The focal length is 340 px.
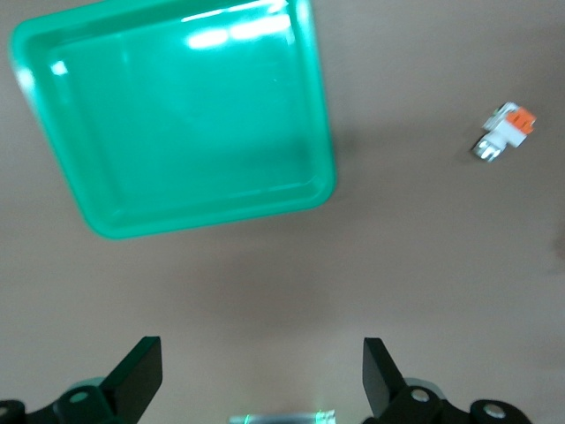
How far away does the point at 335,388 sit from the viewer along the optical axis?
59.1 cm

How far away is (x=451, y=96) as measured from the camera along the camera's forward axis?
40.4cm

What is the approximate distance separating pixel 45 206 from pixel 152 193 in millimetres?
161

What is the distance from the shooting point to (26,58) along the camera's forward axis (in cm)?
37.1

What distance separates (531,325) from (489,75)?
386mm

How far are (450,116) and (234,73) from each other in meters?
0.265

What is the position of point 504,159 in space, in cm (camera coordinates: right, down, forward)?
(27.9, -7.2, 43.1)

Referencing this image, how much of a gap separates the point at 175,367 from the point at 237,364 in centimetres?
11.2

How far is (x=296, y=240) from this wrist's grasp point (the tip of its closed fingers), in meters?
0.323

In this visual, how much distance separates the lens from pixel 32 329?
575 millimetres

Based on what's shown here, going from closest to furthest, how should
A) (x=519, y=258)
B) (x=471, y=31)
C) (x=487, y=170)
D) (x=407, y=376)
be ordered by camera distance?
(x=471, y=31)
(x=487, y=170)
(x=519, y=258)
(x=407, y=376)

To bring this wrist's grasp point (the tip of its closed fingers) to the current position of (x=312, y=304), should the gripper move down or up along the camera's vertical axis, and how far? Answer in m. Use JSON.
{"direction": "down", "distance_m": 0.074}

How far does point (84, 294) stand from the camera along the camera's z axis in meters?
0.540

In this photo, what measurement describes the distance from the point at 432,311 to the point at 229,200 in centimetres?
34.8

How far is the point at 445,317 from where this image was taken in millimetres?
525

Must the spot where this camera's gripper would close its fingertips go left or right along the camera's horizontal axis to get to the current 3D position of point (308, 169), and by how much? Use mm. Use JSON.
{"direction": "right", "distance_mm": 41}

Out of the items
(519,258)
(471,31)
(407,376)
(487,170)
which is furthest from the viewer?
(407,376)

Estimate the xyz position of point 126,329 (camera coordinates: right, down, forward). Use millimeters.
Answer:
(-262, 187, 562)

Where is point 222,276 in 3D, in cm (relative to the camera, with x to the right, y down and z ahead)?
(-9.4, 9.2, 51.4)

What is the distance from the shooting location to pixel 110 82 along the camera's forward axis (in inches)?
16.19

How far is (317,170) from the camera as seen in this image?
1.434ft

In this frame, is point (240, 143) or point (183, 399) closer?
point (240, 143)

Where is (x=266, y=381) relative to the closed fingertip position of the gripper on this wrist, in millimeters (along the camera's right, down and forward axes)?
(-23, 226, 429)

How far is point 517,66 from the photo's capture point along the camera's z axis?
0.389 m

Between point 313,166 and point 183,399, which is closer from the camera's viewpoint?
point 313,166

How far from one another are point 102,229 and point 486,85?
0.514 m

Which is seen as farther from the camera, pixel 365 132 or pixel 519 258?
pixel 519 258
